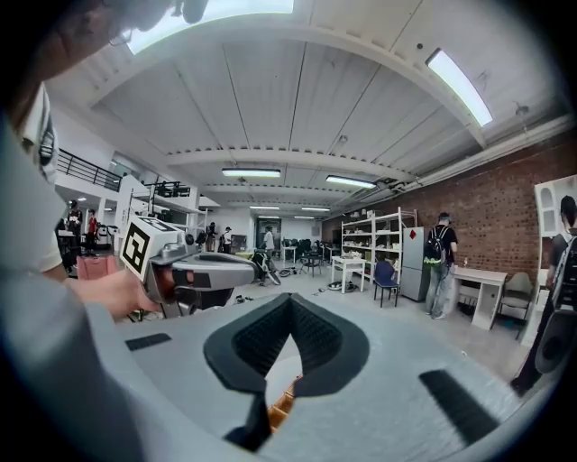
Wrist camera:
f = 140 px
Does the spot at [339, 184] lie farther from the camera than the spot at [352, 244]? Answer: no
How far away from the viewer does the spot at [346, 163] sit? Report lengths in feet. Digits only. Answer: 8
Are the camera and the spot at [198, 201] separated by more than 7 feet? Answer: yes
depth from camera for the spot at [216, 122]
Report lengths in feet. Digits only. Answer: 5
